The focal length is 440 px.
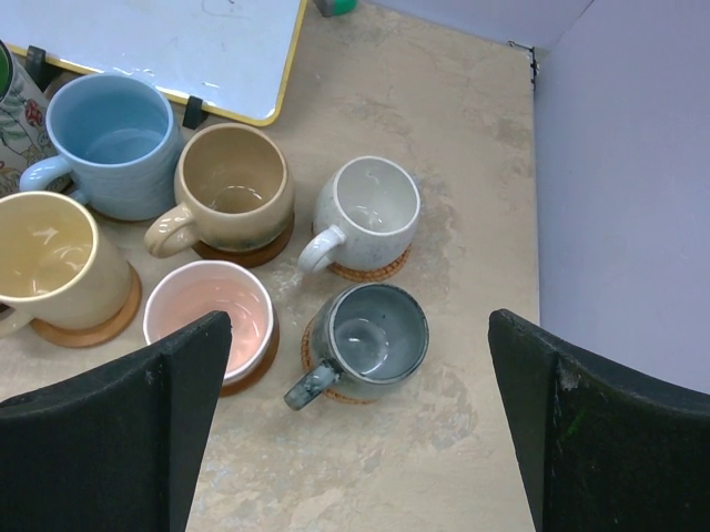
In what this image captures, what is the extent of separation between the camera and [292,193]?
371 mm

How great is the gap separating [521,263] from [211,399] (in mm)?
438

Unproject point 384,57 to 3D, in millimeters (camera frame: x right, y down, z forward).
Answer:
(28, -274, 552)

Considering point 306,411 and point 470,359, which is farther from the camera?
point 470,359

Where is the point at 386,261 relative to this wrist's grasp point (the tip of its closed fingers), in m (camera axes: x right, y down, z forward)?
(0.023, -0.026, 0.248)

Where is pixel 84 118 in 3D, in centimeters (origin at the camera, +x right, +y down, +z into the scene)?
(-24.0, -13.3, 37.2)

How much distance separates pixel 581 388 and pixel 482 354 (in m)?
0.380

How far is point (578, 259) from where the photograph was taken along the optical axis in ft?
1.573

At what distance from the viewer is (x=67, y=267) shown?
0.375 metres

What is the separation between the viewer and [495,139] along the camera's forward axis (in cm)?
55.1

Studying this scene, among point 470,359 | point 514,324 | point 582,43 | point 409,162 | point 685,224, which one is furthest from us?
point 582,43

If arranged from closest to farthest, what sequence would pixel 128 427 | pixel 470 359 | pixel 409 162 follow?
pixel 128 427, pixel 470 359, pixel 409 162

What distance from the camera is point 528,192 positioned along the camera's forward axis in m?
0.535

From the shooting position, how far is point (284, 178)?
1.162 feet

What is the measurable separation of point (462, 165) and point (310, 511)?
15.88 inches

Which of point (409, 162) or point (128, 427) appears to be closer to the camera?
point (128, 427)

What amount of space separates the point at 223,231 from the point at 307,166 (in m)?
0.162

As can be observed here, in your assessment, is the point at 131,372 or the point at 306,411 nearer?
the point at 131,372

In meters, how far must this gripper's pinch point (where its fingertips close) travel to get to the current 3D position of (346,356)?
0.263

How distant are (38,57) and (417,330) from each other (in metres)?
0.428

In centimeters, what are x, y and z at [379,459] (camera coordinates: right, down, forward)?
(1.6, 17.2, 39.7)

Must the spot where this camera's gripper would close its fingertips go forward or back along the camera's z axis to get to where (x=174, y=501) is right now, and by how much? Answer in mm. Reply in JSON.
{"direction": "back", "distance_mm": 44}

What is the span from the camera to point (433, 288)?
46.4cm

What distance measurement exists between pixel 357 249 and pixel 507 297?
0.201 metres

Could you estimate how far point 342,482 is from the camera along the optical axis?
383 mm

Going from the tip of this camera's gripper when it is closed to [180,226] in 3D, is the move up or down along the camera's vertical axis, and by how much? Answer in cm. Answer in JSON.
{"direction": "up", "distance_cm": 5.1}

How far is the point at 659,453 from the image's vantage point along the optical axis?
65 millimetres
